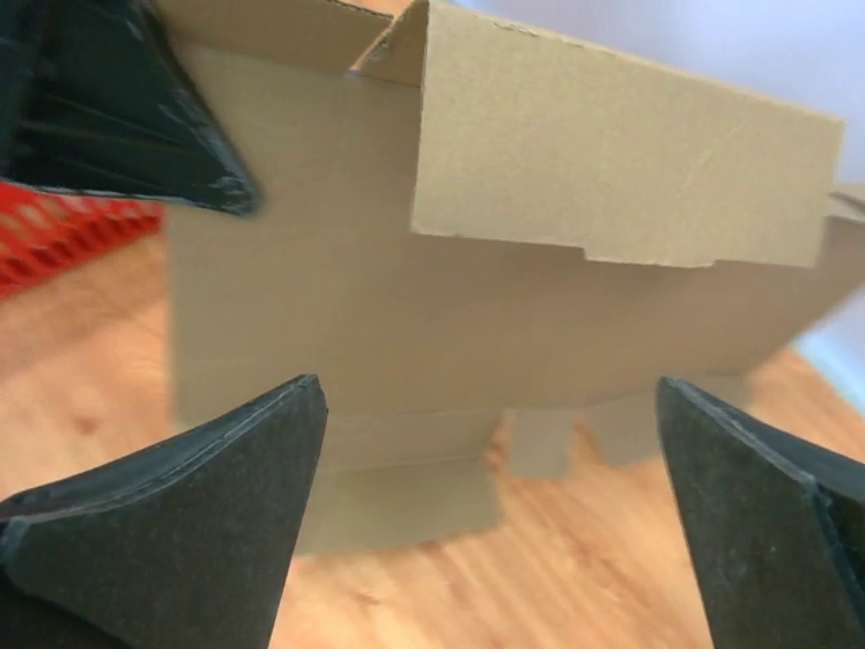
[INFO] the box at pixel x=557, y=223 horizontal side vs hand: right
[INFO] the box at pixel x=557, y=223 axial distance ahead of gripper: 6 cm
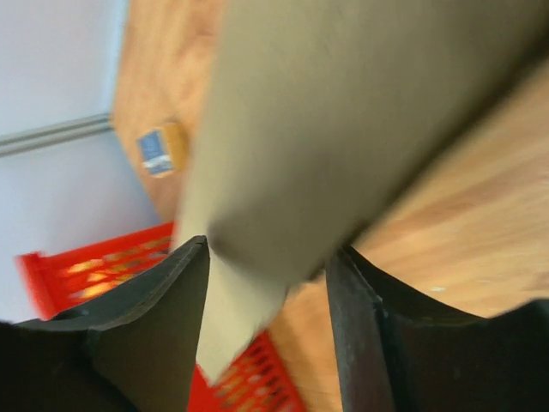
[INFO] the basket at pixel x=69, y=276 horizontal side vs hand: left
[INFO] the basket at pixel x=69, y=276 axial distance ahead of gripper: 12 cm
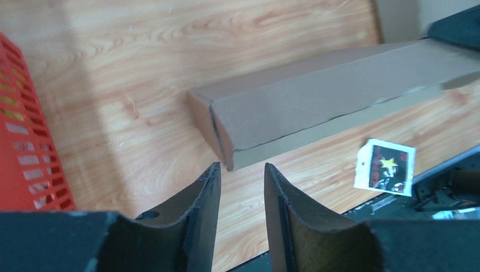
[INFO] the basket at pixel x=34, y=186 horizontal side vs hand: left
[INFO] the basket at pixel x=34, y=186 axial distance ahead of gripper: 3 cm
